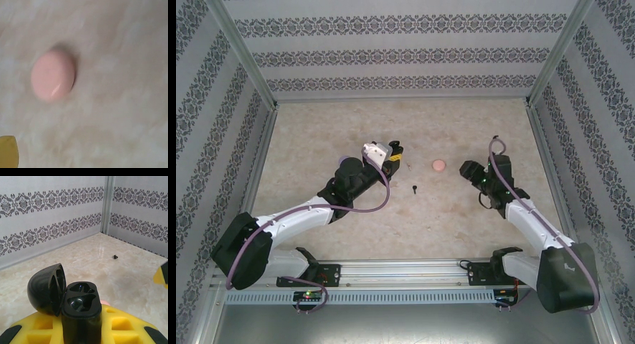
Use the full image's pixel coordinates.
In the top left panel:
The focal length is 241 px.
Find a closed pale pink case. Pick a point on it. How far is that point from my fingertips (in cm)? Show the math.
Where the fingertips would meet: at (95, 147), depth ≈ 9.3 cm
Closed pale pink case: at (53, 75), depth ≈ 22.2 cm
Forward = object depth - fingertip depth = 22.2 - 9.3 = 12.9 cm
Right of the fingertips ≈ -3.8 cm
Down from the fingertips ≈ -1.8 cm
Straight-line distance = sqrt(forward^2 + right^2 + down^2) = sqrt(12.9^2 + (-3.8)^2 + (-1.8)^2) = 13.6 cm
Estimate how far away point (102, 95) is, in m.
0.211
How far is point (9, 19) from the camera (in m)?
0.313
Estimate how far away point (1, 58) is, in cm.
30.8
